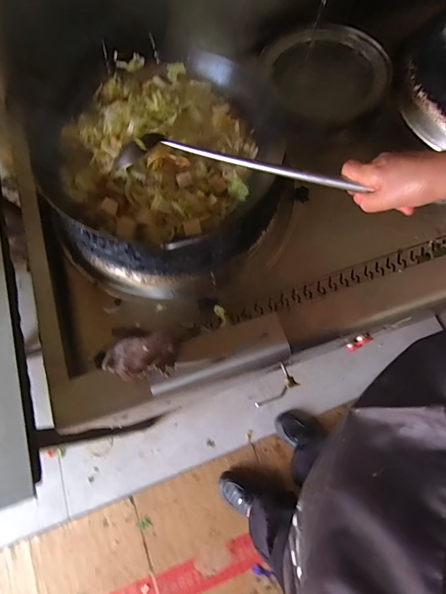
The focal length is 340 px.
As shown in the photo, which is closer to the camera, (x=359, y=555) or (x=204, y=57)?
(x=359, y=555)

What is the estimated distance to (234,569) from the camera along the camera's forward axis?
1.095 metres

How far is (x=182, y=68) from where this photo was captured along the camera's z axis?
69.2cm

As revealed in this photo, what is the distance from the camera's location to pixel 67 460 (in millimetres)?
1226

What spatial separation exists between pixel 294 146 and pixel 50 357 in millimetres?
655

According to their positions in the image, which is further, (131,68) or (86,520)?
(86,520)

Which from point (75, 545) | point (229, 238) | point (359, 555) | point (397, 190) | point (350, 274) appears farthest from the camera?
point (75, 545)

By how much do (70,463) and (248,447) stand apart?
635mm

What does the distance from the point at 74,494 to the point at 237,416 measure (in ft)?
2.030

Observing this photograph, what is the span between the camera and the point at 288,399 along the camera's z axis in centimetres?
131.1

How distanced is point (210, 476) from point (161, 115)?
112.3 cm

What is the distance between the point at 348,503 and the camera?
222mm

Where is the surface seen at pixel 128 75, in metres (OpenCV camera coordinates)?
(-0.189, -0.446, 0.690)

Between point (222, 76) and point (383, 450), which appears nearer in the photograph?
point (383, 450)

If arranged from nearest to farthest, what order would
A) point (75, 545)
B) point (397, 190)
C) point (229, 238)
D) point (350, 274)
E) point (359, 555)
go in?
point (359, 555), point (397, 190), point (229, 238), point (350, 274), point (75, 545)

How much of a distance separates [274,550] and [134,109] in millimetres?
949

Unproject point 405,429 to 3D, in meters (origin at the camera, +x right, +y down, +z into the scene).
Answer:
(0.117, 0.085, 0.220)

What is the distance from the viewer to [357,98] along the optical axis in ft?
2.595

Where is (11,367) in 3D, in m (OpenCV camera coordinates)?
(-0.366, 0.122, 0.596)

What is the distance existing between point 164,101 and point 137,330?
43.6 cm

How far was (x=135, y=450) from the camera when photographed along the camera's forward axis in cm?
123.4

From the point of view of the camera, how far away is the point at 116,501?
118.4 centimetres

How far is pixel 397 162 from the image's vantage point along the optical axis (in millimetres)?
404
